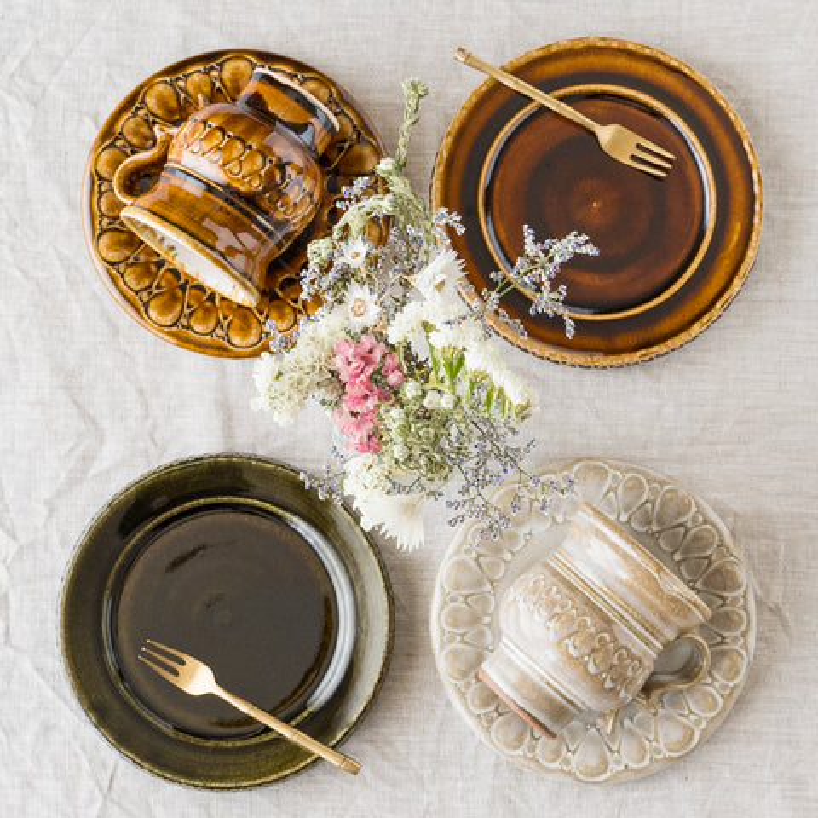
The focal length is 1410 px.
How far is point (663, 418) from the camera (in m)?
0.844
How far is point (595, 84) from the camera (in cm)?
81.7
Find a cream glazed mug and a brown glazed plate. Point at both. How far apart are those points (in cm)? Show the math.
Cream glazed mug: at (593, 629), depth ≈ 74.7 cm
Brown glazed plate: at (225, 614), depth ≈ 84.5 cm
Gap across the image ≈ 20.8 cm
Depth gap = 84.5 − 74.7 = 9.8 cm
Straight-line distance = √(gap across the image² + depth gap²) = √(20.8² + 9.8²) = 23.0 cm
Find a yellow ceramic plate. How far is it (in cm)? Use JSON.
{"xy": [161, 280], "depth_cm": 81.0}
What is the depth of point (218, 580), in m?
0.847
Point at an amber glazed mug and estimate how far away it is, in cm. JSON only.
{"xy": [232, 184], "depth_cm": 75.9}
